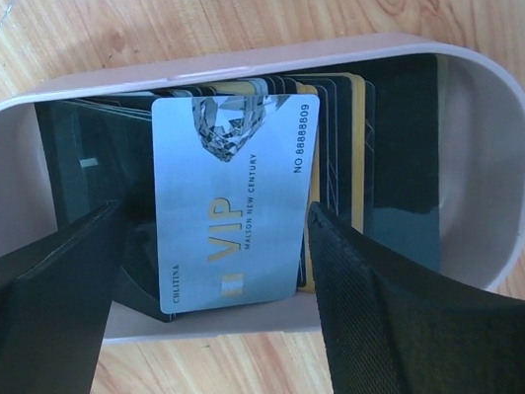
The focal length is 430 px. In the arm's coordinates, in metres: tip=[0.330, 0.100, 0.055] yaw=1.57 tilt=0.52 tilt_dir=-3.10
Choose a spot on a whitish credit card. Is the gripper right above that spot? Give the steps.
Whitish credit card: at (234, 141)
Going straight down, the gripper lands at: (212, 210)
Offset right in the image ≈ 0.008 m
Offset up in the image ≈ 0.026 m
Image right, in the arm's axes = (cos(yaw), sin(yaw)) = (cos(1.57), sin(1.57)) = (0.001, 1.000)
Image up, in the arm's axes = (-sin(yaw), cos(yaw)) = (-1.000, 0.001)
Move = offset right × image right + offset up × image up = 0.008 × (0.001, 1.000) + 0.026 × (-1.000, 0.001) = (-0.026, 0.008) m
Goal = tip + move = (0.330, 0.100) + (-0.026, 0.008) = (0.304, 0.108) m
Distance to move = √((-0.026)² + 0.008²) = 0.027 m
Lined up (within 0.02 m)? 0.027 ≥ 0.02, so no
